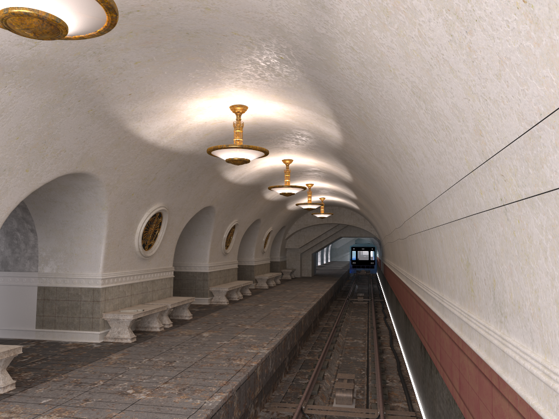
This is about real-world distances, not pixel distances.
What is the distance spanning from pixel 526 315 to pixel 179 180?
8789 millimetres

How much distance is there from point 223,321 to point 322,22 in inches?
343

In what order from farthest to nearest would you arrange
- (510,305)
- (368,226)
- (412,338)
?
(368,226) > (412,338) > (510,305)

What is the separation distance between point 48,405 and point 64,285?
13.1ft

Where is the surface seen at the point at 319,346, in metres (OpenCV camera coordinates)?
(1.13, 3.84, 13.60)

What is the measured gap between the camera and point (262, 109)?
26.1 ft

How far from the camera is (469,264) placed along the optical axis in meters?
3.69

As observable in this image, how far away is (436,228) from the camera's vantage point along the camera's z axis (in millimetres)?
4994

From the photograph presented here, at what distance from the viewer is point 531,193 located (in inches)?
80.7

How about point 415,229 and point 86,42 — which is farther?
point 415,229

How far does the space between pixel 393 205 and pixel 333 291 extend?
1461 centimetres

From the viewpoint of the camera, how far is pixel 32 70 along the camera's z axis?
5127 mm

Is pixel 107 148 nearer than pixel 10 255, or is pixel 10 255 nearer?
pixel 107 148

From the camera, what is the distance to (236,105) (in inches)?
305

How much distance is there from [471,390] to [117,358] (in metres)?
5.52

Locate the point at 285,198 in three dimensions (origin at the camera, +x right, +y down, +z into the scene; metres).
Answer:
(0.25, -0.45, 19.45)

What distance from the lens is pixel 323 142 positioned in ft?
30.4

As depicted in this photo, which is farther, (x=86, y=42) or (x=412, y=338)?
(x=412, y=338)

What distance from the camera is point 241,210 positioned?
16.2 metres

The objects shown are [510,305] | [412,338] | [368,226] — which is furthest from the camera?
[368,226]

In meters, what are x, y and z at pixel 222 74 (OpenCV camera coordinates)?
(-0.75, -1.78, 6.39)

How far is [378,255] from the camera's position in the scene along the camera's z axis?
1522 inches

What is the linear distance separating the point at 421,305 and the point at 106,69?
5.57 meters
